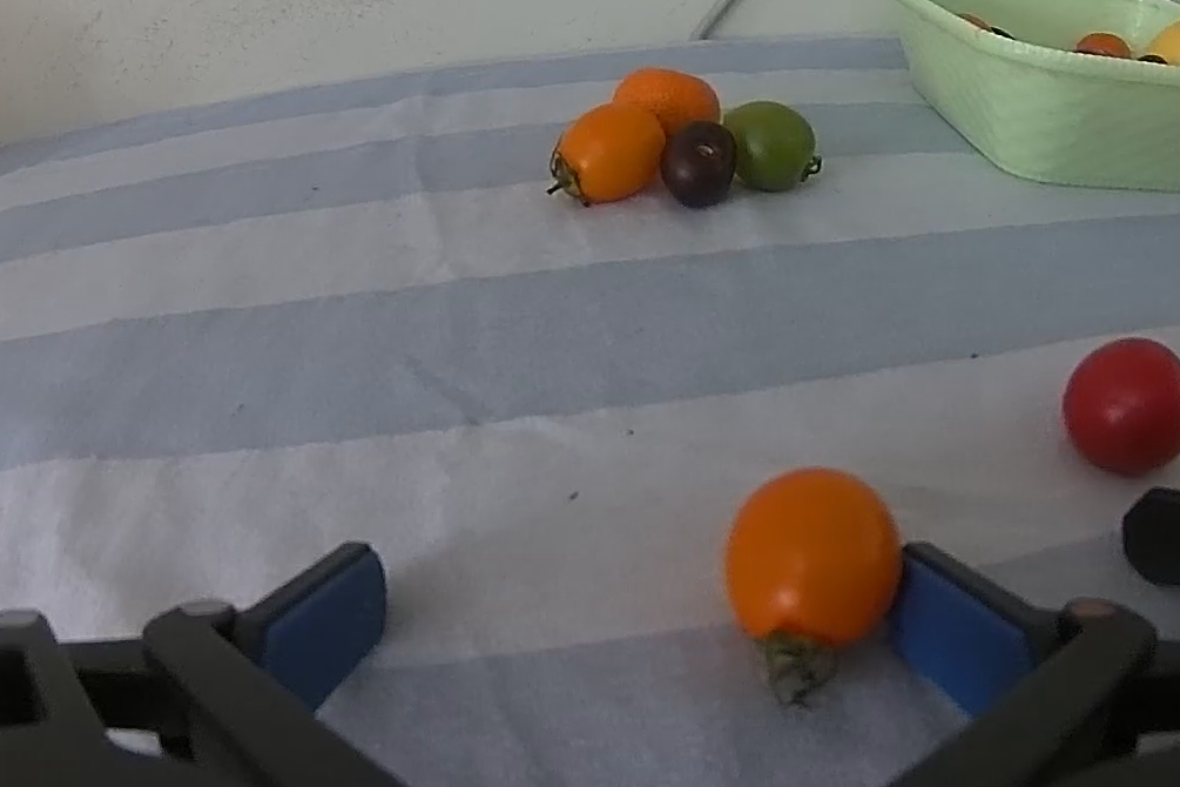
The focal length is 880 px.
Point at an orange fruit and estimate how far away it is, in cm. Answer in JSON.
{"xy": [674, 96], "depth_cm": 28.3}
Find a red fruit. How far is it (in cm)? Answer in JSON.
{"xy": [1131, 409], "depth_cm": 16.3}
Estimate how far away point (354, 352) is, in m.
0.21
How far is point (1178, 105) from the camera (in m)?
0.26
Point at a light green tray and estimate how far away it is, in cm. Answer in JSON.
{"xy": [1052, 112], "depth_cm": 26.7}
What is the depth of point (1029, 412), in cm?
19.3
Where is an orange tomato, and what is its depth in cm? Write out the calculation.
Position in the image: (609, 154)
Opposite edges: (559, 142), (659, 166)
Apparent span = sqrt((659 - 559)^2 + (166 - 142)^2) = 103 px
Actual span: about 3.2 cm
Depth = focal length * actual span / apparent span = 880 * 3.2 / 103 = 27.3 cm
